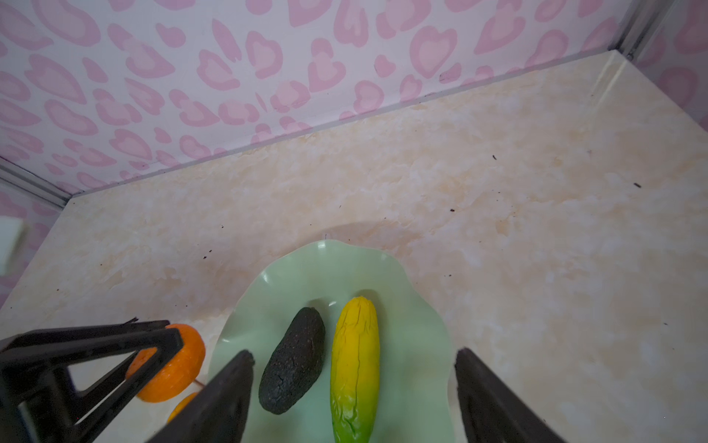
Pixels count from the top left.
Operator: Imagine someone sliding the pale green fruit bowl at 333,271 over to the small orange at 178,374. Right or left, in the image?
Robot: left
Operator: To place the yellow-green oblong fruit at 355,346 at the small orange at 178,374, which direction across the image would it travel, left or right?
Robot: left
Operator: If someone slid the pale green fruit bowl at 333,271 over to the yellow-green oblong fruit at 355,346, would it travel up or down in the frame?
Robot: down
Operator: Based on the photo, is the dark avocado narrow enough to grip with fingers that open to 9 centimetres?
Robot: yes
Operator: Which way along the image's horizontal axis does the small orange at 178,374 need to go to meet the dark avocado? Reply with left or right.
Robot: right
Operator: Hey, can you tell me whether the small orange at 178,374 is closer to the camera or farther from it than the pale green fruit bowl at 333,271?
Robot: closer
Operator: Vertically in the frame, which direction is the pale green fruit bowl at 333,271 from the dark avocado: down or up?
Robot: up
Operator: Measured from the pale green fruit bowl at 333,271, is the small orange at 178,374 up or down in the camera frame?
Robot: down
